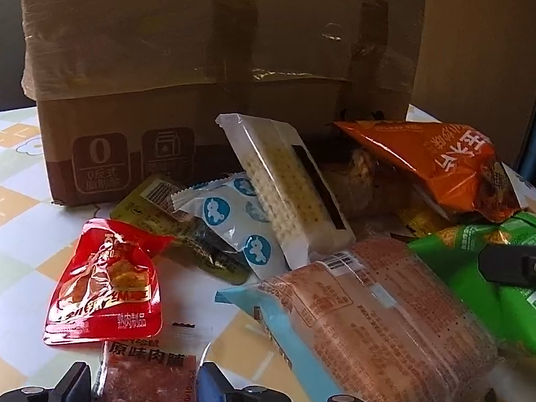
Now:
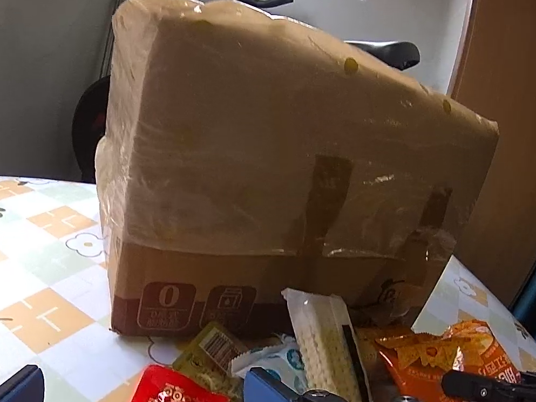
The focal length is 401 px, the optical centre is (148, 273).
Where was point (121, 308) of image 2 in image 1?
[55, 175]
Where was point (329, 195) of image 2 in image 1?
[239, 14]
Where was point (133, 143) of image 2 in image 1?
[25, 6]
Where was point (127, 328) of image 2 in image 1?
[68, 197]
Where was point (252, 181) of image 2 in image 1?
[149, 11]
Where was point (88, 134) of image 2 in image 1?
hidden
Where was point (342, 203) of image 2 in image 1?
[257, 21]
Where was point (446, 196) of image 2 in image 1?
[380, 9]
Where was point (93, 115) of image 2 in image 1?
hidden
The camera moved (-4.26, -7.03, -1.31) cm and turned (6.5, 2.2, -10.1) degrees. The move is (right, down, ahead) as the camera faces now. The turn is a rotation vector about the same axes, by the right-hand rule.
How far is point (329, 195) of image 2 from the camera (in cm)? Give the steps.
Match in image 1: (239, 14)
Lens distortion: too large to triangulate
Depth by eye ≈ 22.7 cm
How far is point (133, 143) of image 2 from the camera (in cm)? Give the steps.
Match in image 1: (25, 6)
Lens distortion: too large to triangulate
Depth by eye ≈ 20.5 cm
